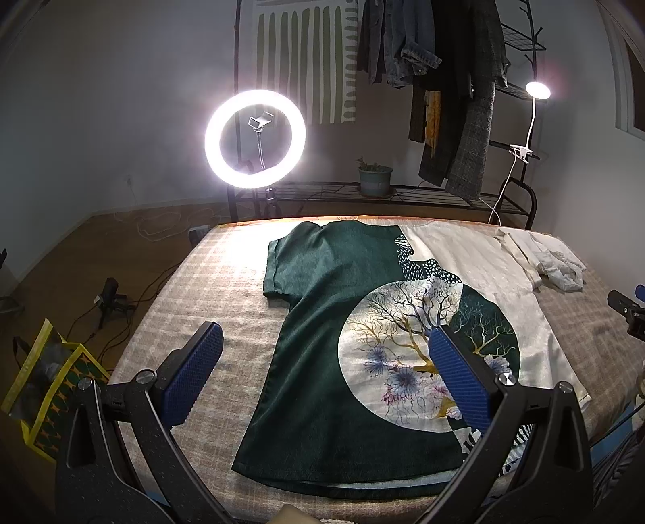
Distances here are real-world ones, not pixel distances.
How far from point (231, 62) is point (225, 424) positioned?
164.4 cm

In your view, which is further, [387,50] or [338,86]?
[338,86]

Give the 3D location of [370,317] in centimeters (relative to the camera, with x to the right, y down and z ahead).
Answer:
(6.9, 8.8, 35.2)

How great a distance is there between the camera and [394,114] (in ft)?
4.248

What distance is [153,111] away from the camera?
1202mm

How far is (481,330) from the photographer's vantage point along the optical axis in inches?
12.34

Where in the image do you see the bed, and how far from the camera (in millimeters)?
[210,290], 434 millimeters

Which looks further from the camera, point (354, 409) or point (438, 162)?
point (438, 162)

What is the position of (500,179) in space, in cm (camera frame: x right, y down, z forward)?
(133.1, -58.2, 143.7)

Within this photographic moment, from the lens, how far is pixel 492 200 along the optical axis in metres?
1.139

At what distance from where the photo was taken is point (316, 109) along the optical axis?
34.45 inches

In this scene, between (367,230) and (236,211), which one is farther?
(236,211)

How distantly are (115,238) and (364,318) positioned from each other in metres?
1.781

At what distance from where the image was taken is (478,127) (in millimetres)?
667

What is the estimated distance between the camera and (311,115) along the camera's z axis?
890 millimetres

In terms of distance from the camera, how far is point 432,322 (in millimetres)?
338

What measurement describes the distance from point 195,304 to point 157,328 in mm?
88

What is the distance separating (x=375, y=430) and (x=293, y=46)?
3.834 feet
